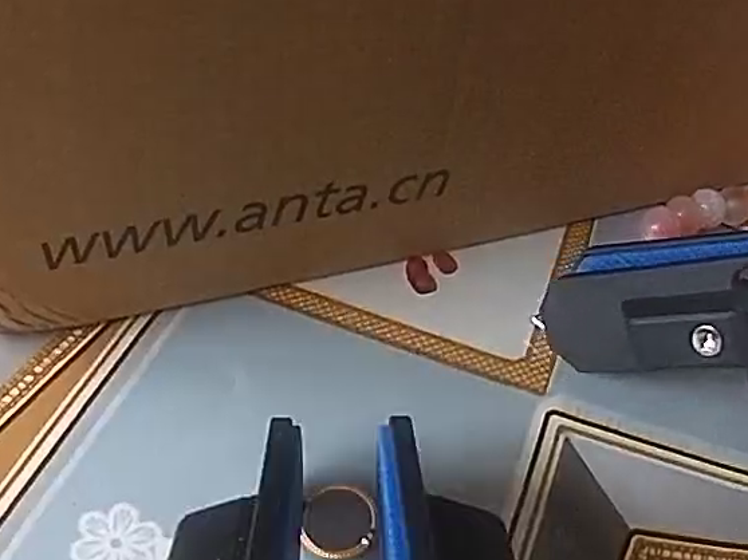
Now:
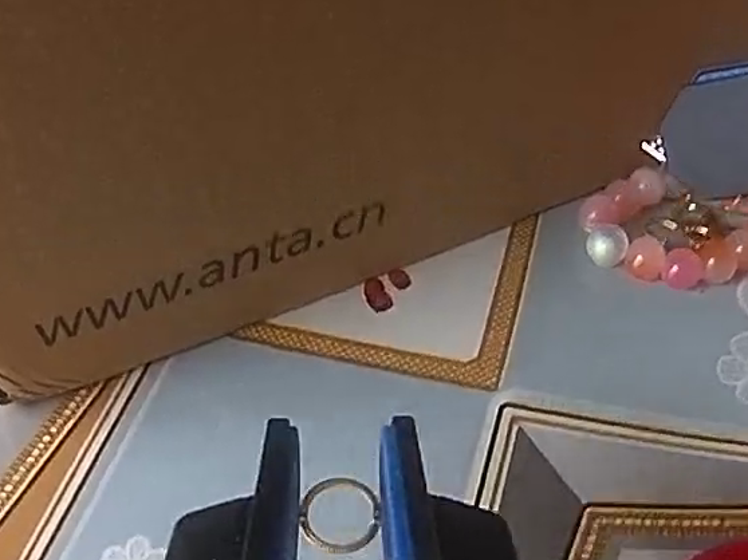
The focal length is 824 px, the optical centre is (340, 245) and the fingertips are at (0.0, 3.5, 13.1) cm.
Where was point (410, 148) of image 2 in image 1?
[491, 115]
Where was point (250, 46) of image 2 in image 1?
out of view
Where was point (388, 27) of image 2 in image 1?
out of view
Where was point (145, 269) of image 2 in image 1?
[178, 199]
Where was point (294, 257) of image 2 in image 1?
[342, 216]
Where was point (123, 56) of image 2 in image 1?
out of view
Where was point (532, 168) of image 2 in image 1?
[598, 167]
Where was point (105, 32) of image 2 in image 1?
out of view
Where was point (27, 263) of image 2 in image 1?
[47, 167]
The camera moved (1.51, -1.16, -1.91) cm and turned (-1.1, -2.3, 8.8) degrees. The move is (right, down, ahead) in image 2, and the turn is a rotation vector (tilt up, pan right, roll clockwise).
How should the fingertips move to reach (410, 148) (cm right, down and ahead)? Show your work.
In image 1: (491, 115)
Lens distortion: small
With the camera's turn undone = (491, 115) rotated by (1.1, 2.3, -8.8) degrees = (503, 73)
Shift in x = 503 - 410 = 93 px
Pixels from centre = 503 - 340 = 163 px
Depth = (focal length × move right - pixels from centre × move ahead) / shift = (824 × 1.51 - 163 × (-1.91)) / 93 = (1244.24 - (-311.33)) / 93 = 1555.57 / 93 = 16.7 cm
Right of the camera = (x - centre x) × depth / focal length = (410 - 340) × 16.7 / 824 = 1.4 cm
Down from the camera = (y - centre y) × depth / focal length = (148 - 245) × 16.7 / 824 = -2.0 cm
From the fingertips = (right, down, depth) - fingertips = (1.4, -2.0, 16.7) - (0.0, 3.5, 13.1) = (1.4, -5.5, 3.6) cm
Between the fingers? no
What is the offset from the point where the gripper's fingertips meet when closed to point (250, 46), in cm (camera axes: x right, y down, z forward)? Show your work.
In image 1: out of view, so can't triangulate
Estimated depth ≈ 13.3 cm
Right of the camera = (x - centre x) × depth / focal length = (250 - 340) × 13.3 / 824 = -1.5 cm
Down from the camera = (y - centre y) × depth / focal length = (46 - 245) × 13.3 / 824 = -3.2 cm
From the fingertips = (right, down, depth) - fingertips = (-1.5, -3.2, 13.3) - (0.0, 3.5, 13.1) = (-1.5, -6.7, 0.2) cm
Between the fingers? no
